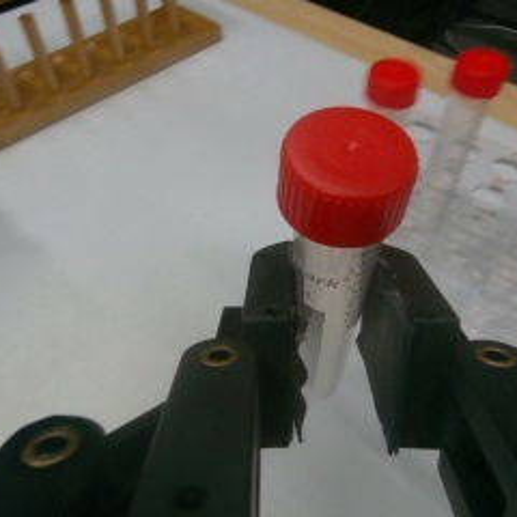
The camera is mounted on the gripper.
The glossy red cap at (483, 70) is at a depth of 17.9 cm.
The true width of the glossy red cap at (483, 70) is 1.9 cm.
